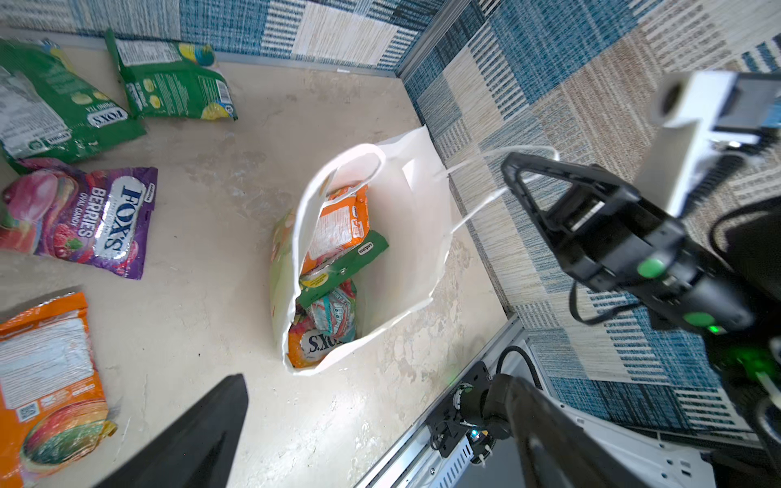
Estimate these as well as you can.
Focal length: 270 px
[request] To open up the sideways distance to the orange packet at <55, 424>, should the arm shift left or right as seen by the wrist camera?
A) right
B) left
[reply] A) right
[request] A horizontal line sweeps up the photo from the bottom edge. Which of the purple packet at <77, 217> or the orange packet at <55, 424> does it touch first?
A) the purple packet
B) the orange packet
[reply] B) the orange packet
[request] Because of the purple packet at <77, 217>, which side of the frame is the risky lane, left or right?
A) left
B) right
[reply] A) left
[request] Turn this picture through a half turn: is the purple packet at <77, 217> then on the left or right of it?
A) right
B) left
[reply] A) right
